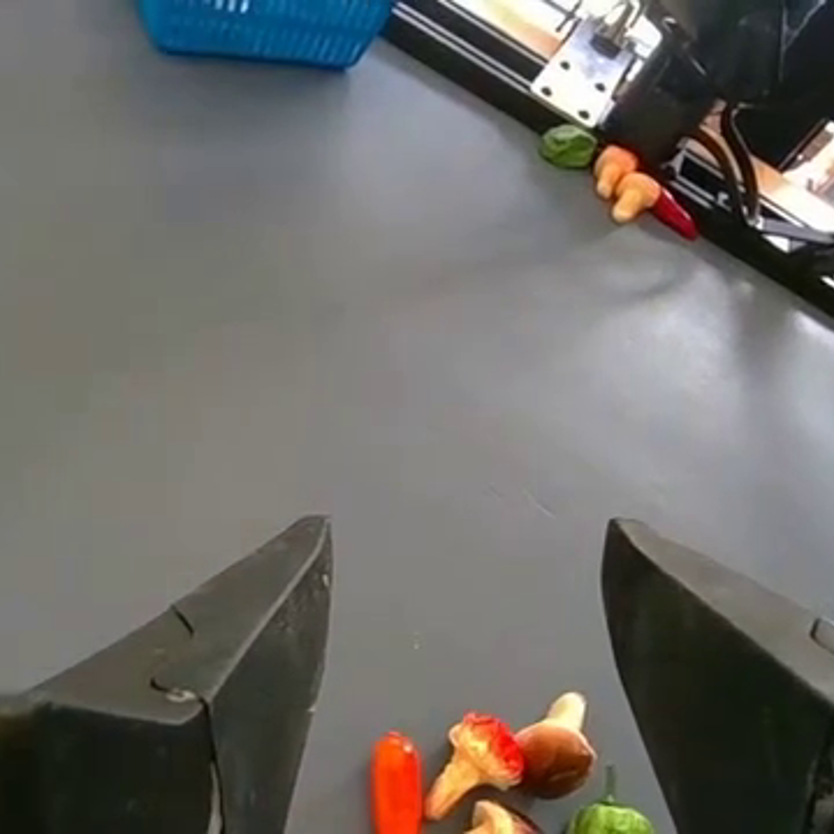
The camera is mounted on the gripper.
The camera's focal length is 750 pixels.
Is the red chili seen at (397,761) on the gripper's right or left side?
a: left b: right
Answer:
a
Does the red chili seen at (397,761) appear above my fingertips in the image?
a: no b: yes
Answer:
a
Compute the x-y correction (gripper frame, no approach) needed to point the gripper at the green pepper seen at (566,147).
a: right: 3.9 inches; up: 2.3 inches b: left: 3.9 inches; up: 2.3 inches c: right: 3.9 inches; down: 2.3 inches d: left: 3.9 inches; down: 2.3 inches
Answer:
a
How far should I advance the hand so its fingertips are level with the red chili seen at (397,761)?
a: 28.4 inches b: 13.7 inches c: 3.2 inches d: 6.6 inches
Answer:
c
